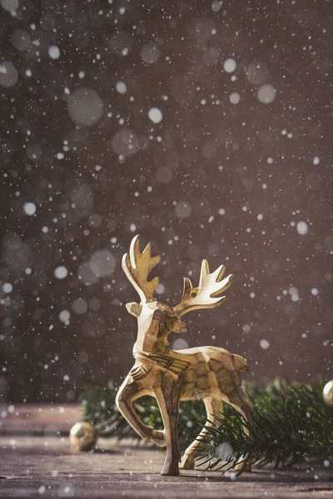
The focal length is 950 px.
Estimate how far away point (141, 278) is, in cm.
75.4
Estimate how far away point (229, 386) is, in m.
0.741
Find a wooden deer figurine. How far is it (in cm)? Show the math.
Pixel: (177, 363)
Edge pixels: (149, 244), (192, 468)
Size in pixels = sqrt((192 - 149)^2 + (468 - 244)^2) = 228 px
Real size ≈ 17.5 cm
Distance = focal length * real size / size in pixels = 950 * 17.5 / 228 = 72.9 cm
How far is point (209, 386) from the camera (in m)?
0.738
